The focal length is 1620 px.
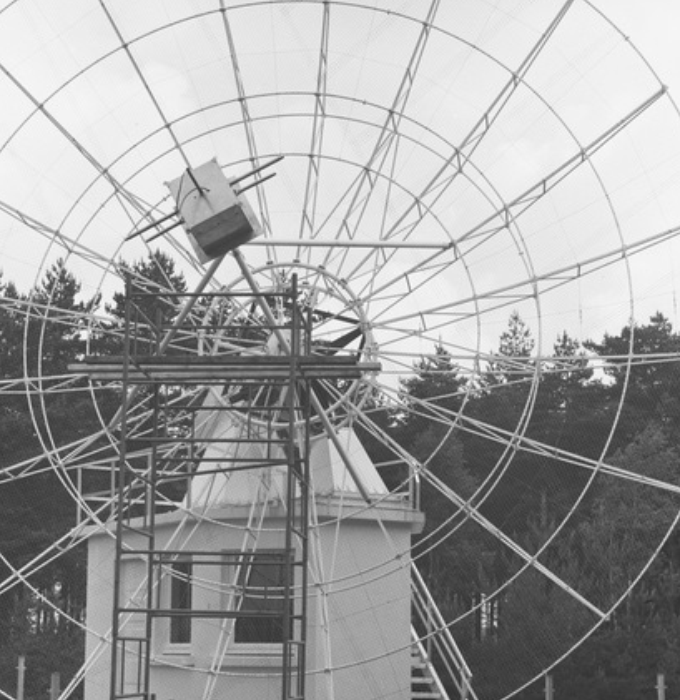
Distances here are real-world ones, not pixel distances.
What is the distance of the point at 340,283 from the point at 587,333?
9.84 ft

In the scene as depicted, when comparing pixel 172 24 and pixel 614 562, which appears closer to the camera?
pixel 172 24

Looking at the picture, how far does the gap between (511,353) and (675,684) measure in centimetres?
1743

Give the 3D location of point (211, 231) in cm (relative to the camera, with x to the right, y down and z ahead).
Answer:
(-132, -121, 1665)

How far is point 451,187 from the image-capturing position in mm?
18299

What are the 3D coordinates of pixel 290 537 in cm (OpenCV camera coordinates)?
(-53, 199, 1711)

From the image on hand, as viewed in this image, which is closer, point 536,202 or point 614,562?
point 536,202

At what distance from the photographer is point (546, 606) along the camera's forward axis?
2258 cm

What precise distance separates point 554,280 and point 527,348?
2591mm

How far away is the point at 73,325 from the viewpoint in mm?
20182

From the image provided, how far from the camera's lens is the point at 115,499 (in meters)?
20.1

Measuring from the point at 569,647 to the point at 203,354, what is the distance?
16.9 feet

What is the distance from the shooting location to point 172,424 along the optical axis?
829 inches

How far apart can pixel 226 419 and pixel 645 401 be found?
395 inches

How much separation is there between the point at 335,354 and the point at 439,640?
4742 millimetres

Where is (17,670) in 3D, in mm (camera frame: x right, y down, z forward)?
(-4203, 4181, 20931)

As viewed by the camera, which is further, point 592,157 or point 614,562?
point 614,562

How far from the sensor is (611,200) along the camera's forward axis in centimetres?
1759

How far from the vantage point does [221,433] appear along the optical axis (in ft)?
67.1

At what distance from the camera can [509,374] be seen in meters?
19.1

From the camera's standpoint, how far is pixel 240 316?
1943cm
